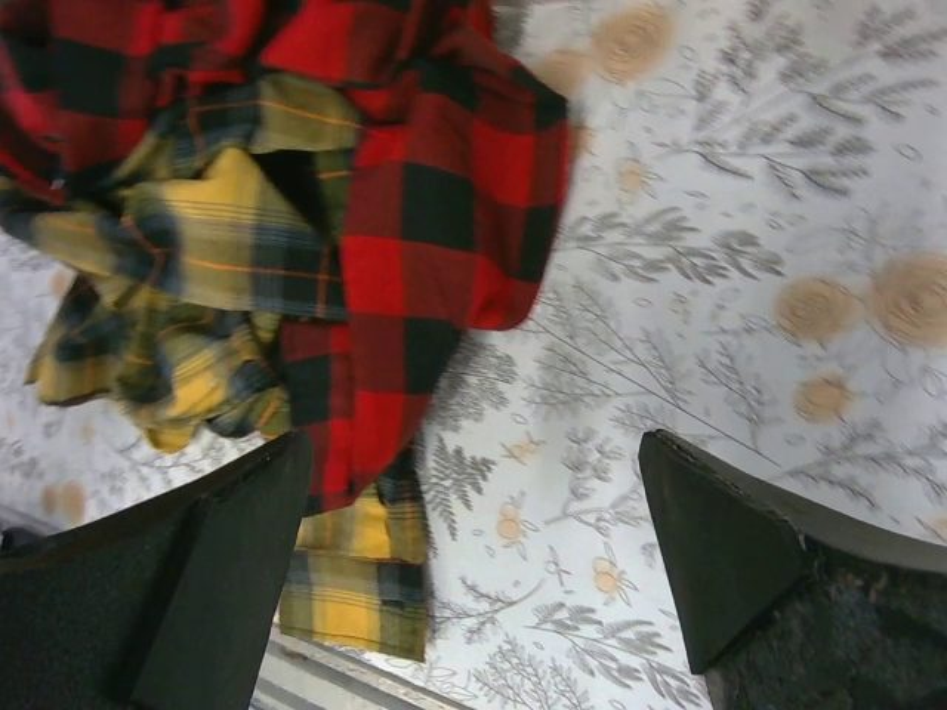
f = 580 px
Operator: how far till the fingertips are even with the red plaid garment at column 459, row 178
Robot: About 0.175 m along the axis.
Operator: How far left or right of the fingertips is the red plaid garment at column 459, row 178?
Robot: Around 0.010 m to the left.
